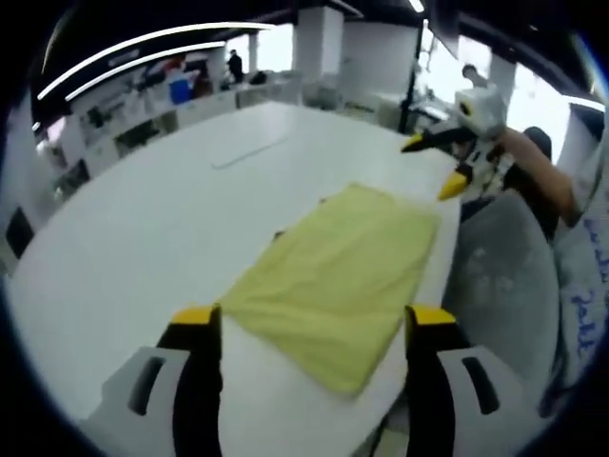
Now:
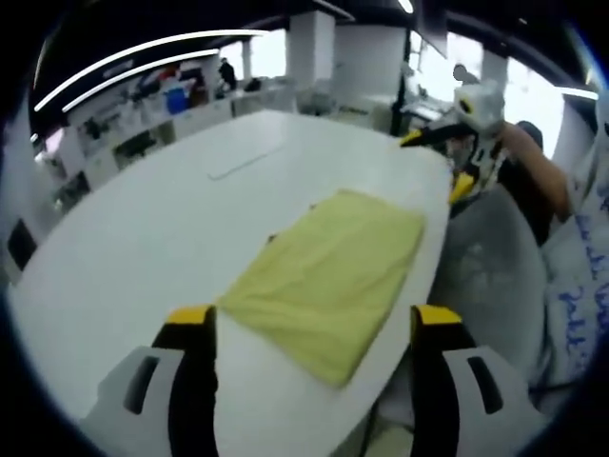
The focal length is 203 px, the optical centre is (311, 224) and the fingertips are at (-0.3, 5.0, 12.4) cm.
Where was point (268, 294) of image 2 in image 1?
[273, 296]
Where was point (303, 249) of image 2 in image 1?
[312, 247]
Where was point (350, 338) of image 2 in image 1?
[364, 345]
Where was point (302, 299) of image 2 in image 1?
[311, 302]
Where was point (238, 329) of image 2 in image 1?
[242, 334]
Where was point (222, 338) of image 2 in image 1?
[227, 339]
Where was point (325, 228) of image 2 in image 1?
[336, 225]
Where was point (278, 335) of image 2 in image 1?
[283, 342]
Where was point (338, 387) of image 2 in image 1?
[351, 398]
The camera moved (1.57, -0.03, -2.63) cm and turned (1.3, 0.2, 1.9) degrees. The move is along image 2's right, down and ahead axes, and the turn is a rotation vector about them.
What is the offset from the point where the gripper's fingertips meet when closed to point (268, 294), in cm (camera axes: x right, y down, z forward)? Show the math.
In image 1: (273, 296)
Lens distortion: small
Without the rotation = (273, 296) rotated by (-1.3, -0.2, -1.9) degrees = (274, 303)
Disparity in y = 303 - 294 = 9 px, too small to triangulate
Depth ≈ 27.1 cm
Right of the camera ≈ -6.0 cm
Down from the camera ≈ 10.0 cm
Offset = (right, down, depth) - fingertips = (-6.0, 10.0, 27.1) - (-0.3, 5.0, 12.4) = (-5.7, 5.0, 14.7) cm
Between the fingers? no
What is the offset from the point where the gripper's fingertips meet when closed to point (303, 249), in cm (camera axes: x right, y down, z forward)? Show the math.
In image 1: (312, 247)
Lens distortion: small
Without the rotation = (312, 247) rotated by (-1.3, -0.2, -1.9) degrees = (312, 252)
Disparity in x = 312 - 303 = 9 px, too small to triangulate
Depth ≈ 33.4 cm
Right of the camera ≈ -1.4 cm
Down from the camera ≈ 4.3 cm
Offset = (right, down, depth) - fingertips = (-1.4, 4.3, 33.4) - (-0.3, 5.0, 12.4) = (-1.1, -0.7, 21.0) cm
Between the fingers? no
